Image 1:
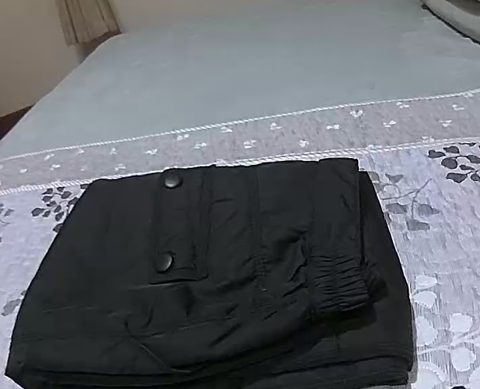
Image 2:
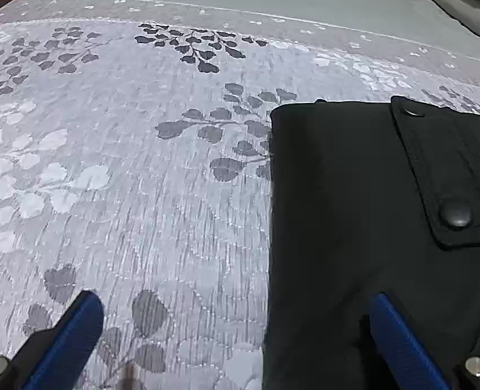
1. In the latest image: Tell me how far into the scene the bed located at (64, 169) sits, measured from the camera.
Estimated at 243 mm.
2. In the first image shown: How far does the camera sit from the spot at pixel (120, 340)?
The camera is 275 mm from the spot at pixel (120, 340).
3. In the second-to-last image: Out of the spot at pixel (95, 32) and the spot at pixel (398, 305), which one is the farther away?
Probably the spot at pixel (95, 32).
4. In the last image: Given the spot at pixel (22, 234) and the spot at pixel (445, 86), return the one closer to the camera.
That would be the spot at pixel (22, 234).
